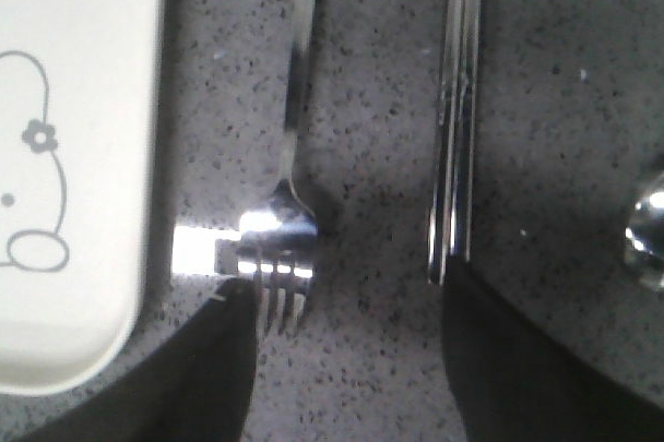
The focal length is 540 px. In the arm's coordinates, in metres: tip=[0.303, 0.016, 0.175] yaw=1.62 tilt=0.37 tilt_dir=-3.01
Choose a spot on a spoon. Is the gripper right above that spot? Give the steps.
Spoon: at (659, 234)
Spot straight below the gripper: (360, 263)
Gap right in the image ≈ 0.098 m
Gap up in the image ≈ 0.008 m
Image right, in the arm's axes = (cos(yaw), sin(yaw)) = (cos(1.62), sin(1.62)) = (-0.049, 0.999)
Image up, in the arm's axes = (-sin(yaw), cos(yaw)) = (-0.999, -0.049)
Move = gap right * image right + gap up * image up = 0.098 * (-0.049, 0.999) + 0.008 * (-0.999, -0.049) = (-0.013, 0.098) m
Target = tip + move = (0.303, 0.016) + (-0.013, 0.098) = (0.290, 0.114) m
Length of the move = sqrt((-0.013)^2 + 0.098^2) = 0.099 m
Lined up (within 0.02 m)? 0.099 >= 0.02, so no
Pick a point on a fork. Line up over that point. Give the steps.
Fork: at (275, 251)
Spot straight below the gripper: (360, 263)
Gap right in the image ≈ -0.028 m
Gap up in the image ≈ 0.005 m
Image right, in the arm's axes = (cos(yaw), sin(yaw)) = (cos(1.62), sin(1.62)) = (-0.049, 0.999)
Image up, in the arm's axes = (-sin(yaw), cos(yaw)) = (-0.999, -0.049)
Move = gap right * image right + gap up * image up = -0.028 * (-0.049, 0.999) + 0.005 * (-0.999, -0.049) = (-0.004, -0.028) m
Target = tip + move = (0.303, 0.016) + (-0.004, -0.028) = (0.299, -0.012) m
Length of the move = sqrt((-0.004)^2 + (-0.028)^2) = 0.028 m
Lined up before moving (within 0.02 m)? 0.028 >= 0.02, so no
